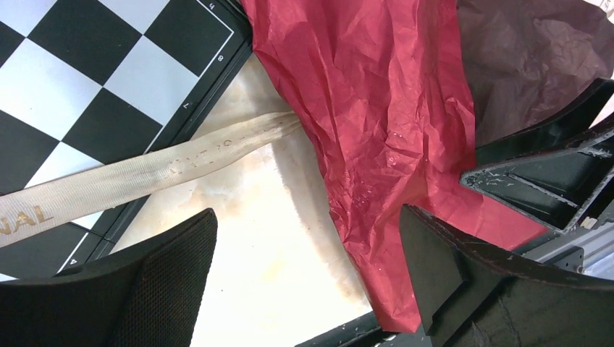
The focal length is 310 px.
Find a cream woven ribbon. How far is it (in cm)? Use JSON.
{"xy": [37, 209], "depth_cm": 15.9}
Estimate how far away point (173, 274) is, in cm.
9.8
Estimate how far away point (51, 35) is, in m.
0.151
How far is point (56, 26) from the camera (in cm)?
15.1
